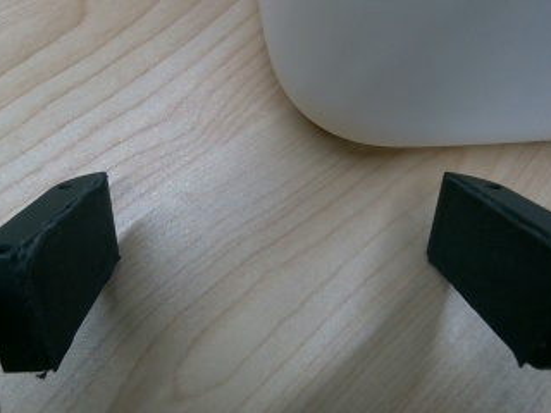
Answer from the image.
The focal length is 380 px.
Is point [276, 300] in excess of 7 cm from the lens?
yes
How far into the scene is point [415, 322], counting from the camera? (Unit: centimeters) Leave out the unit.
11.1
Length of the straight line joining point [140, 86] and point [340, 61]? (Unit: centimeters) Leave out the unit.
6.8
